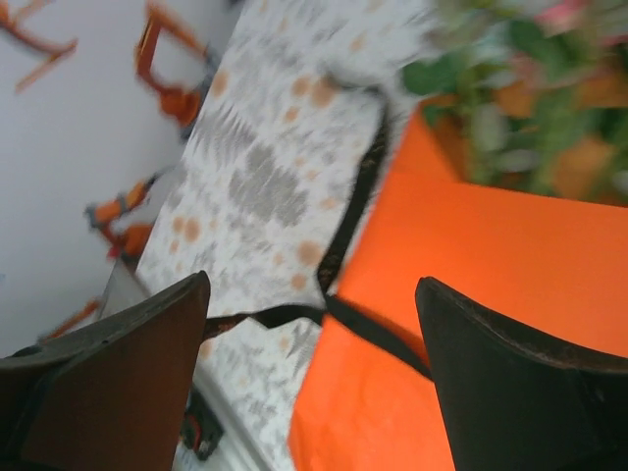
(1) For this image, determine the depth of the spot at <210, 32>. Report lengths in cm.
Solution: Estimated at 64.8 cm.
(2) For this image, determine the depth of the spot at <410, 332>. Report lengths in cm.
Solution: Estimated at 35.5 cm.
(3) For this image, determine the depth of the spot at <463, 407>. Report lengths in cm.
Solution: Estimated at 10.2 cm.
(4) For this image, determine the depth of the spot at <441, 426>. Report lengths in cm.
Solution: Estimated at 33.6 cm.
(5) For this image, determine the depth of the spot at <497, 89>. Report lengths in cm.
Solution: Estimated at 35.0 cm.
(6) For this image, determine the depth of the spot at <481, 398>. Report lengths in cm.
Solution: Estimated at 9.1 cm.
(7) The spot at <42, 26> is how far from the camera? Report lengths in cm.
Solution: Maybe 49.9 cm.
